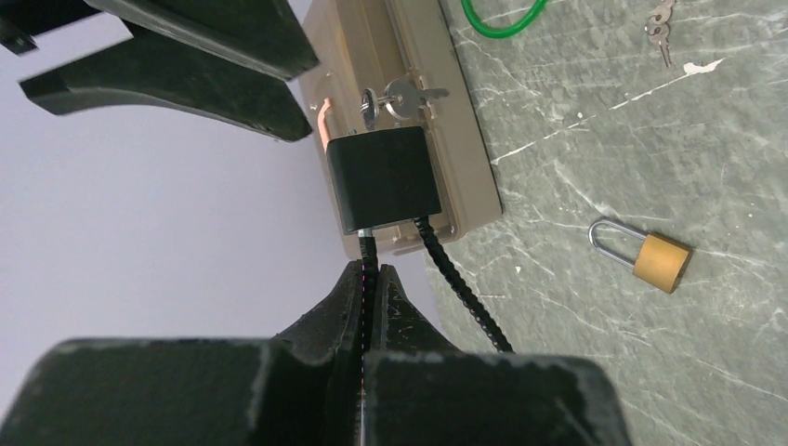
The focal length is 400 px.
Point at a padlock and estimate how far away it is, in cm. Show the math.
Pixel: (658, 267)
Edge pixels: (590, 226), (683, 272)
Apparent size = sqrt((683 - 590)**2 + (272 - 226)**2) = 104 px
True size ~ 11.5 cm
Distance = focal length * true size / apparent size = 400 * 11.5 / 104 = 44.2 cm
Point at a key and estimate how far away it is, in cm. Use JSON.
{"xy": [658, 34], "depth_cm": 41.3}
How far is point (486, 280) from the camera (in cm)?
72.6
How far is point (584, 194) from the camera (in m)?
0.53
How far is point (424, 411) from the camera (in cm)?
3.1
